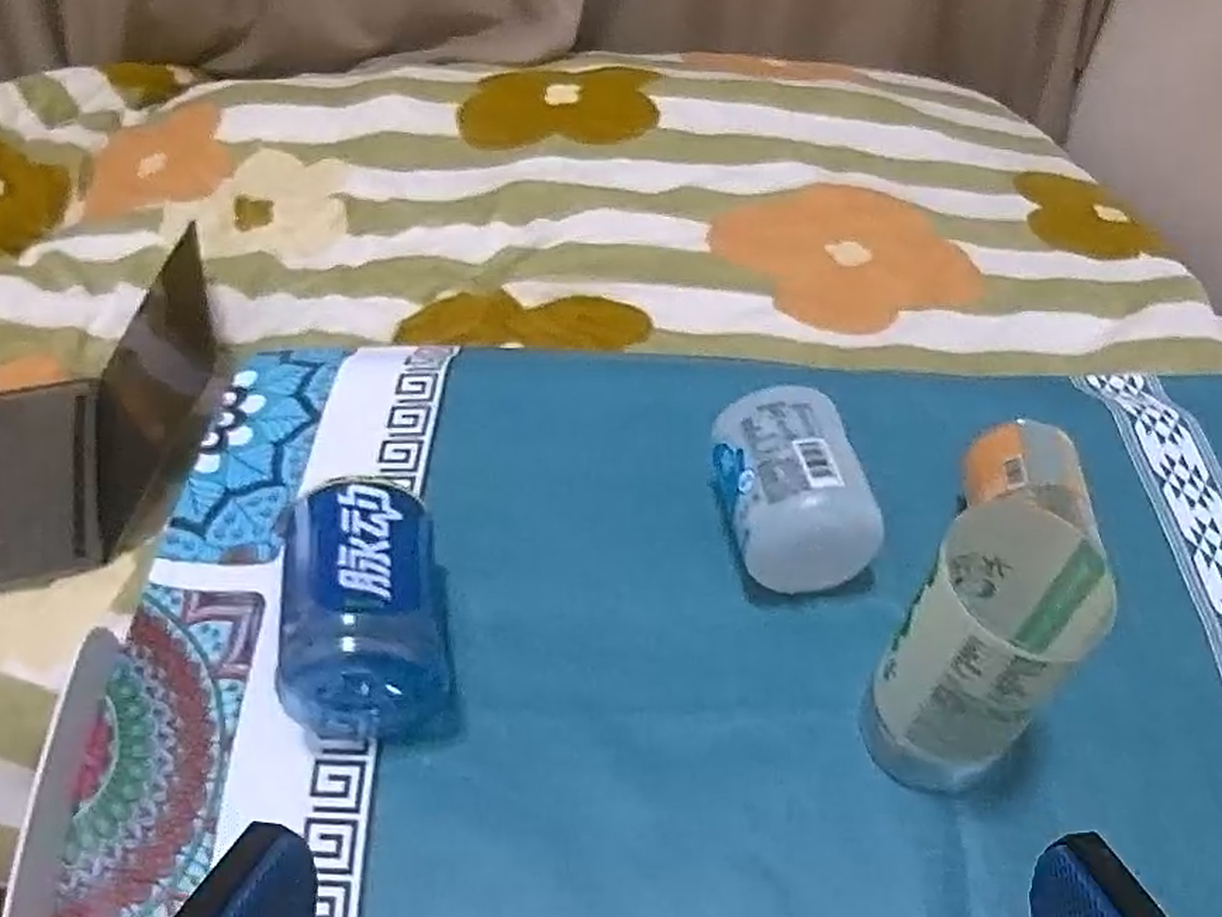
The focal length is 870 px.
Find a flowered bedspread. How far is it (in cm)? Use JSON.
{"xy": [545, 178], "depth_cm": 91.3}
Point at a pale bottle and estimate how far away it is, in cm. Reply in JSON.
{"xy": [798, 495], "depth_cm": 34.0}
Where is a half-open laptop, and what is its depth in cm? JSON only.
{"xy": [52, 473], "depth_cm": 63.6}
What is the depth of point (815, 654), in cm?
36.6
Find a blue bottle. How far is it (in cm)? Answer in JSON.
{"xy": [365, 614], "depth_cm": 29.2}
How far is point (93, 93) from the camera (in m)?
0.998
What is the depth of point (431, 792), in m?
0.317
